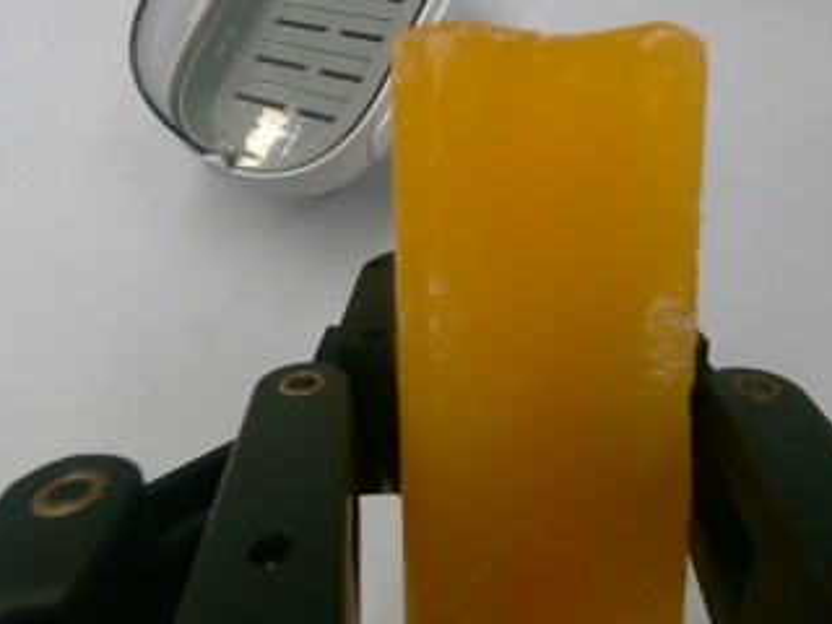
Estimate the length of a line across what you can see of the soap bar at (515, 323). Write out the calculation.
True size ≈ 3.8 cm
Edges: (399, 323), (695, 323)
Size in pixels = 695 - 399 = 296 px
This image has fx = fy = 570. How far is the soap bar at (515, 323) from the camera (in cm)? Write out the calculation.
Distance = focal length * true size / size in pixels = 570 * 3.8 / 296 = 7.3 cm
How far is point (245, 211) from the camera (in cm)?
23.1
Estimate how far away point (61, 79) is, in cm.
24.3
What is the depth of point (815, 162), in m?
0.223
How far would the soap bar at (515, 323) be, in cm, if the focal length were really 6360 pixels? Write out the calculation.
Distance = focal length * true size / size in pixels = 6360 * 3.8 / 296 = 81.6 cm
